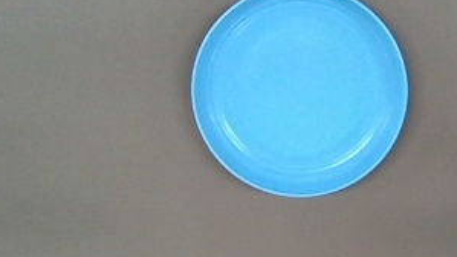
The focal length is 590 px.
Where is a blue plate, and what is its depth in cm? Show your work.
Pixel: (301, 78)
Endpoints: (203, 138), (395, 42)
Size in the image = √((395 - 203)² + (138 - 42)²) = 215 px
Real size ≈ 20.2 cm
Distance = focal length · real size / size in the image = 590 · 20.2 / 215 = 55.4 cm
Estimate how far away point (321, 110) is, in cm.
57.0
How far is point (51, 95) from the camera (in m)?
0.577
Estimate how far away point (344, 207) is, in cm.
60.0
